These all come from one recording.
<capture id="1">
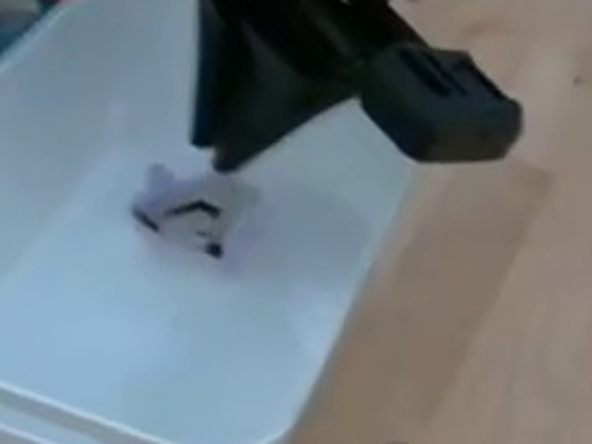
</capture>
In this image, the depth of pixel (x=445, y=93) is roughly 0.264m.
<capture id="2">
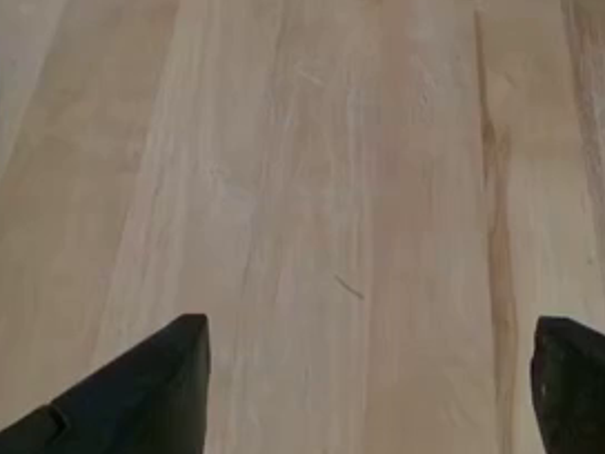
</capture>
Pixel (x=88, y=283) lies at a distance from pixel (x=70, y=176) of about 0.045m.
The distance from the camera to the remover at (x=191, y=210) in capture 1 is 0.380m.
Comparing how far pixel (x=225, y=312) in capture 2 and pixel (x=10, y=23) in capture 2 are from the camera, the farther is pixel (x=10, y=23) in capture 2.
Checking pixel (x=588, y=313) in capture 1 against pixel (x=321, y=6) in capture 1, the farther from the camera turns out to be pixel (x=588, y=313) in capture 1.
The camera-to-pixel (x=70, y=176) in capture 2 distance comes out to 0.270m.
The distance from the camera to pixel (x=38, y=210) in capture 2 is 0.261m.
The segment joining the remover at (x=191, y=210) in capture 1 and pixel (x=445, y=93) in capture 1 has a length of 0.149m.
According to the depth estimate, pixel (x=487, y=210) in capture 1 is 0.428m from the camera.
